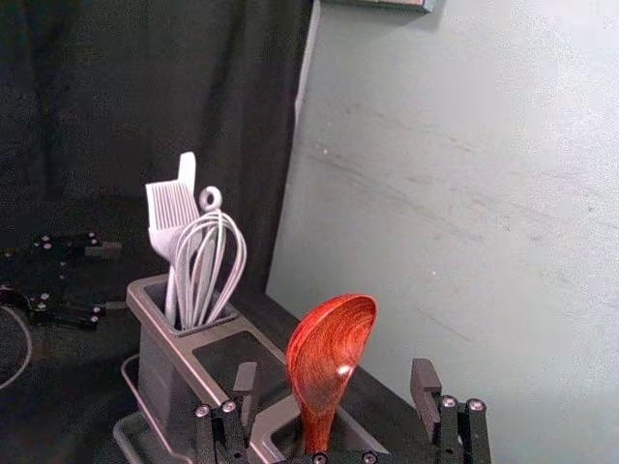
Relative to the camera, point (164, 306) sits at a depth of 12in.
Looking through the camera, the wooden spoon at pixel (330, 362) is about 8in away.
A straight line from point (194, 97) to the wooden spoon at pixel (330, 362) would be 28in long.
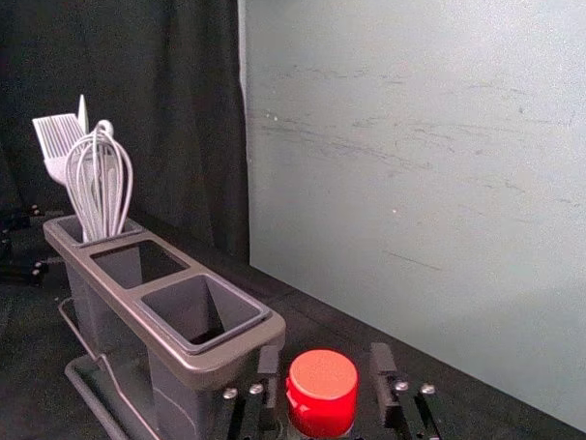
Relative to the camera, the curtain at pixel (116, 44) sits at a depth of 31in.
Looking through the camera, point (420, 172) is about 27in away.
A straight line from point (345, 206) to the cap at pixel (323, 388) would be 27in long.
